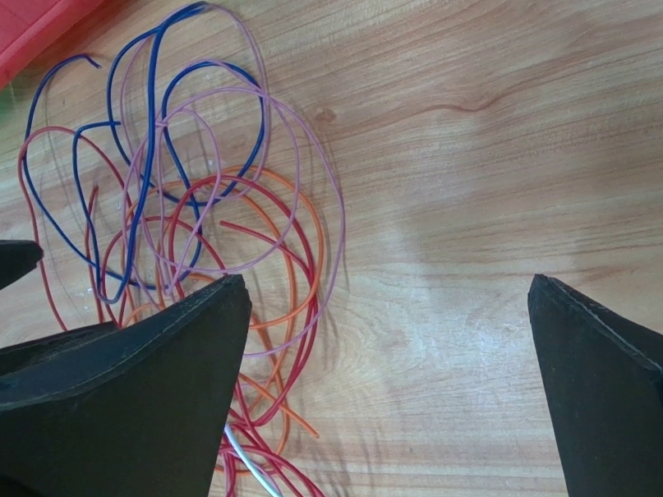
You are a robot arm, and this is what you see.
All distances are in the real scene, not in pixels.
Question: Could you work out the distance between the spot at pixel (75, 352) and the spot at pixel (596, 477)? Reply in plain English.
Answer: About 3.9 inches.

Question: When you look at this photo, can you tell me which of the two, the spot at pixel (490, 72) or the spot at pixel (75, 352), is positioned farther away from the camera that took it? Reply in plain English.
Answer: I'd go with the spot at pixel (490, 72).

Question: the depth at the spot at pixel (558, 164)? Reply in plain English.
Answer: 6.3 inches or so.

Question: Depth reading at the spot at pixel (287, 241)? Reply in plain English.
Answer: Close to 8.9 inches.

Question: Need depth of the spot at pixel (596, 477) from the camera. Reply in plain English.
Answer: Its depth is about 3.8 inches.

Question: depth of the spot at pixel (273, 472)
Reply in plain English.
Answer: The depth is 9.8 inches.

Question: Looking at this photo, what's the depth of the spot at pixel (328, 41)? Reply in plain English.
Answer: Somewhere near 7.8 inches.

